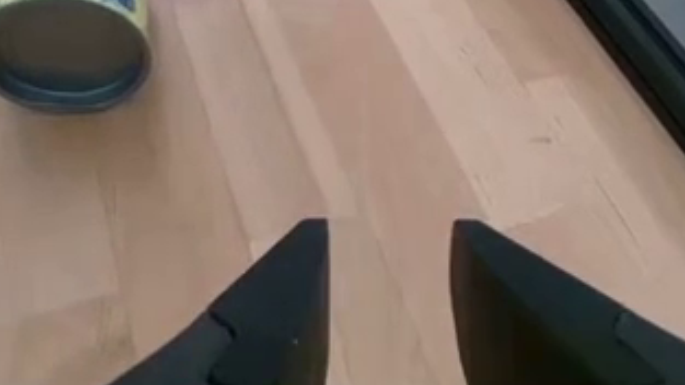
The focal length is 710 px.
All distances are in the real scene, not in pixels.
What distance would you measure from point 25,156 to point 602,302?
24.8 centimetres

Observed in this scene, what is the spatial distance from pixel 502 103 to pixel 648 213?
0.246ft

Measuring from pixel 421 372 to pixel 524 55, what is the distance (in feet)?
0.531

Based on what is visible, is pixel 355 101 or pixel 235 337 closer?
pixel 235 337

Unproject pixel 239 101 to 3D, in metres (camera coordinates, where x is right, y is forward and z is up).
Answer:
(-0.044, 0.300, 0.039)

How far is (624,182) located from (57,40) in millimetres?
231

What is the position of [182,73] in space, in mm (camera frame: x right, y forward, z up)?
(-69, 306, 52)

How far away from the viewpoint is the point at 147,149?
0.926ft

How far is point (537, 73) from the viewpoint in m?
0.325

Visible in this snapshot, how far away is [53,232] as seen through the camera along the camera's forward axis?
0.258 meters

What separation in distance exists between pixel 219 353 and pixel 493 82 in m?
0.273

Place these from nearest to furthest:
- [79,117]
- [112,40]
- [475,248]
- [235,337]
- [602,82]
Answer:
[235,337]
[475,248]
[112,40]
[79,117]
[602,82]

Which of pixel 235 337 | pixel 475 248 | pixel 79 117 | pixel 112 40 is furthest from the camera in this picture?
pixel 79 117

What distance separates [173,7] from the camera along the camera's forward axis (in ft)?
1.075

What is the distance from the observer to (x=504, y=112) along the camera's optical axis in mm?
311

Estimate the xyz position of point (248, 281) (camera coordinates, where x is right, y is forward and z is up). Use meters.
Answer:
(-0.011, 0.084, -0.010)

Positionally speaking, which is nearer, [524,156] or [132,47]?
[132,47]

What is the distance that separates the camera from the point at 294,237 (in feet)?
0.330

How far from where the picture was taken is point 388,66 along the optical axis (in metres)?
0.320

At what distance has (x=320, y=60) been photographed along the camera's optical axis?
1.041ft

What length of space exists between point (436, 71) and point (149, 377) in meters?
0.274

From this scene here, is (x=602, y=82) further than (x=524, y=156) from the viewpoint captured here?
Yes

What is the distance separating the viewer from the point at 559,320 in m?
0.076
